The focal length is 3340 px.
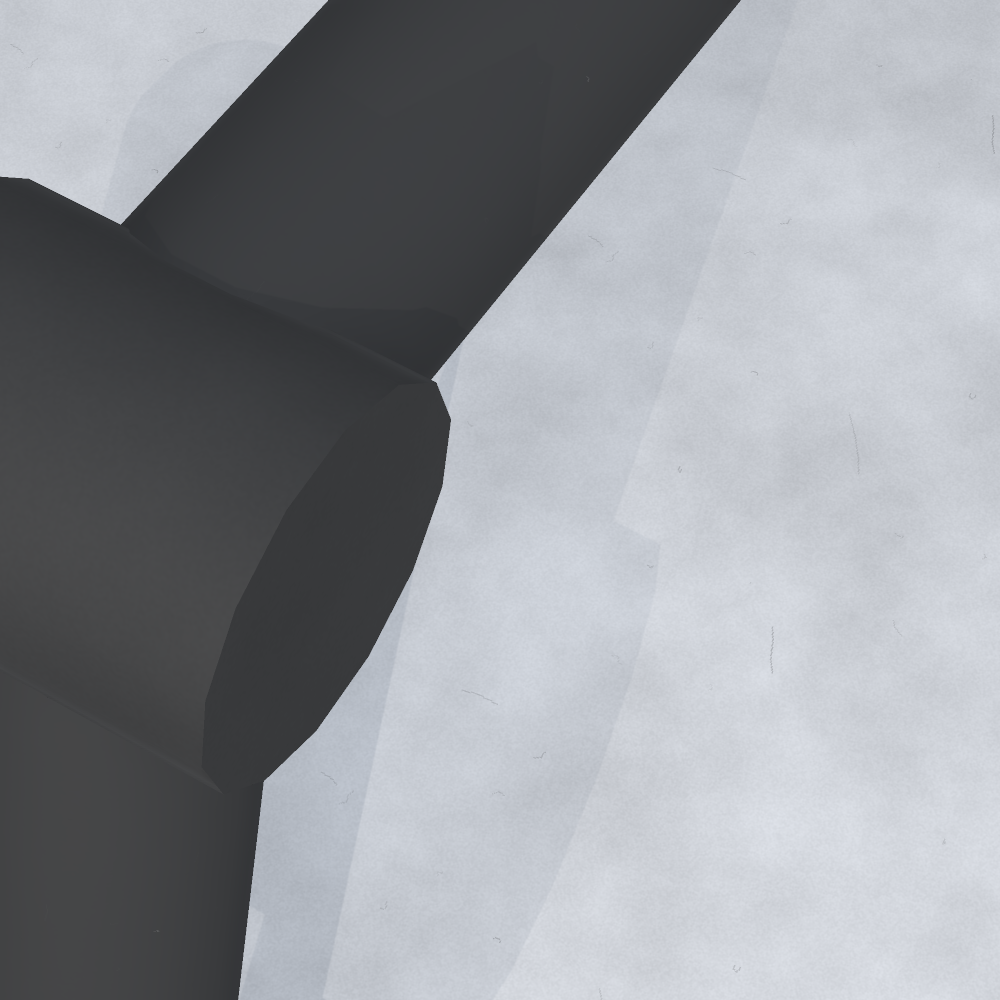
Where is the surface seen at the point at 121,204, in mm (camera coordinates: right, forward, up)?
(-112, 985, 87)

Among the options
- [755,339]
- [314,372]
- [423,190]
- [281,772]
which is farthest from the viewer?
[755,339]

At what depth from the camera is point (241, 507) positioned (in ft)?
1.319

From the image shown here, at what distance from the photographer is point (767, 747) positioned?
88.9cm

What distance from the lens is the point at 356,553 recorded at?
0.431 m

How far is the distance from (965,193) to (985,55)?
0.053 meters

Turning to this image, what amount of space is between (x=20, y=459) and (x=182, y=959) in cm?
10.2

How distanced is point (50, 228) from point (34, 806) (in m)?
0.080

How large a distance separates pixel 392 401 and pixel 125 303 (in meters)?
0.036

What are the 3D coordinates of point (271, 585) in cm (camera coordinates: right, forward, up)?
(-2.8, 40.8, -1.0)

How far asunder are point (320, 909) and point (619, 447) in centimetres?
16.2

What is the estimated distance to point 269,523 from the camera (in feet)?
1.315

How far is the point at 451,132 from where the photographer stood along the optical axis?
450 mm

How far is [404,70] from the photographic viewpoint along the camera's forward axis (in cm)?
45.2

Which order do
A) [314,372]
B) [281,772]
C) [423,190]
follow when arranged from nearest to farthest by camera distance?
[314,372] → [423,190] → [281,772]

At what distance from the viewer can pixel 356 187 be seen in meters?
0.441

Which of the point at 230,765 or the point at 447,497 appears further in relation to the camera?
the point at 447,497

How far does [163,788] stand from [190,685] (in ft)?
0.156

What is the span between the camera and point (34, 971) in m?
0.478

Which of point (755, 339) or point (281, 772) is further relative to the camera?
point (755, 339)

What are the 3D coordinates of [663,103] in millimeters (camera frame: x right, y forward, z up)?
(49, 1003, 119)

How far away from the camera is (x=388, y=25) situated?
457 millimetres
